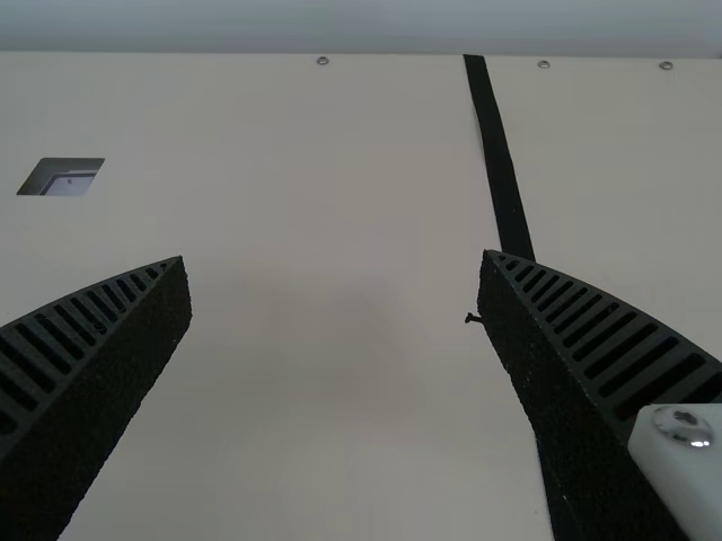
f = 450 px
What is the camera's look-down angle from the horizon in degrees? 53
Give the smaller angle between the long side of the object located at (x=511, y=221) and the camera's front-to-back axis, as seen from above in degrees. 3
